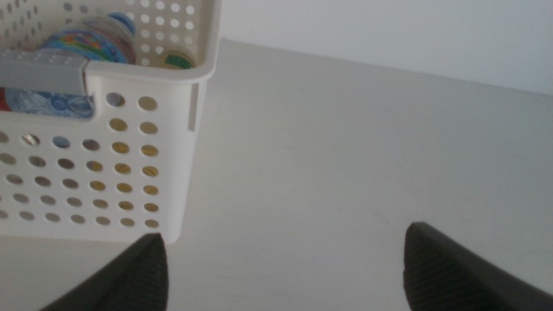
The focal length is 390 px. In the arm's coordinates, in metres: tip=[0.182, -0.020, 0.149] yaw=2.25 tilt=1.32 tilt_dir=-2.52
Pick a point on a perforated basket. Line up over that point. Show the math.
Perforated basket: at (97, 189)
Where the gripper would land: below the image
Offset right in the image ≈ -0.099 m
Offset up in the image ≈ 0.112 m
Image right, in the arm's axes = (cos(yaw), sin(yaw)) = (cos(2.25), sin(2.25)) = (-0.628, 0.778)
Image up, in the arm's axes = (-sin(yaw), cos(yaw)) = (-0.778, -0.628)
Move = offset right × image right + offset up × image up = -0.099 × (-0.628, 0.778) + 0.112 × (-0.778, -0.628) = (-0.025, -0.147) m
New position = tip + move = (0.182, -0.020) + (-0.025, -0.147) = (0.157, -0.167) m
Length of the move = √((-0.025)² + (-0.147)²) = 0.149 m
Lined up before the move (within 0.02 m)? 0.149 ≥ 0.02, so no
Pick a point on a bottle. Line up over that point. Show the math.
Bottle: at (97, 38)
Where the gripper would land: below the image
Offset right in the image ≈ -0.130 m
Offset up in the image ≈ 0.207 m
Image right, in the arm's axes = (cos(yaw), sin(yaw)) = (cos(2.25), sin(2.25)) = (-0.628, 0.778)
Image up, in the arm's axes = (-sin(yaw), cos(yaw)) = (-0.778, -0.628)
Move = offset right × image right + offset up × image up = -0.130 × (-0.628, 0.778) + 0.207 × (-0.778, -0.628) = (-0.079, -0.231) m
New position = tip + move = (0.182, -0.020) + (-0.079, -0.231) = (0.103, -0.251) m
Length of the move = √((-0.079)² + (-0.231)²) = 0.244 m
Lined up before the move (within 0.02 m)? 0.244 ≥ 0.02, so no
